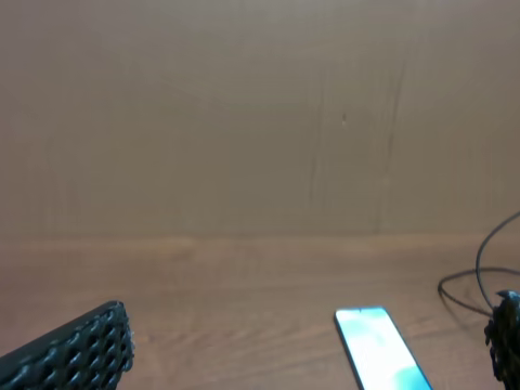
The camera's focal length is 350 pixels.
Operator: As seen by the hand camera, should the hand move up or down to line up on the phone seen at <387, 368>?
Robot: Direction: down.
Operator: Which way, and how far, should the hand shift sideways to be centered on the phone seen at <387, 368>?
Robot: For the phone seen at <387, 368>: 10 cm right.
Operator: What's the forward offset of the phone seen at <387, 368> from the fingertips along the tool axis?
Robot: 20 cm more.
